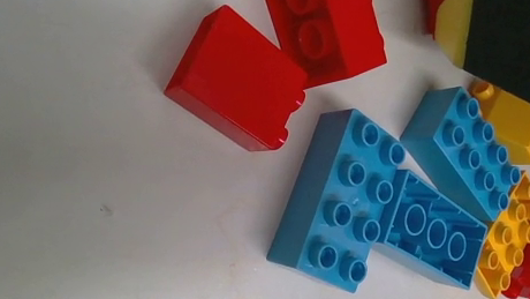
Suppose the picture is spun 180°: on which side of the light blue lego at (448, 137) does the blue brick at (328, 230) land, right or left?
A: left
B: right
B

The light blue lego at (448, 137) gets reached by a sideways scan starting at the image centre if the scan goes which way, right or left?
A: left
B: right
B

In a Cartesian frame with y pointing up over the image, would subtracting the y of the blue brick at (328, 230) from the y of the light blue lego at (448, 137) give a positive or negative number?
A: negative
B: positive
B

